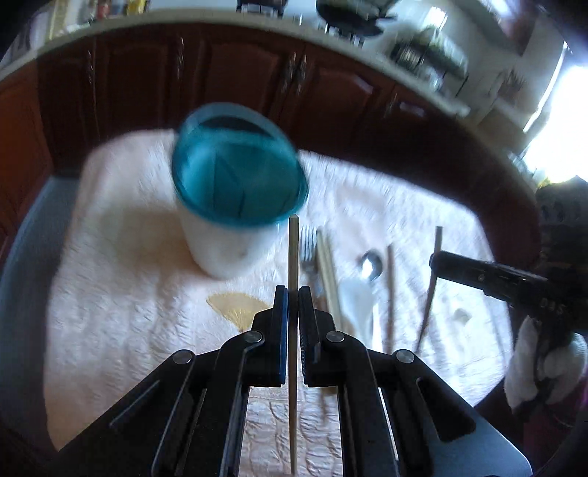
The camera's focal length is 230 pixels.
depth offset the spot at pixel (251, 296) relative to the spot at pixel (262, 126) = 0.04 m
distance from camera to the spot at pixel (457, 372) = 0.24 m
the spot at pixel (452, 152) depth value = 0.81 m
direct distance the spot at pixel (474, 206)–the spot at pixel (262, 126) = 0.97 m
the spot at pixel (211, 82) vs the spot at pixel (474, 206) nearer = The spot at pixel (211, 82)
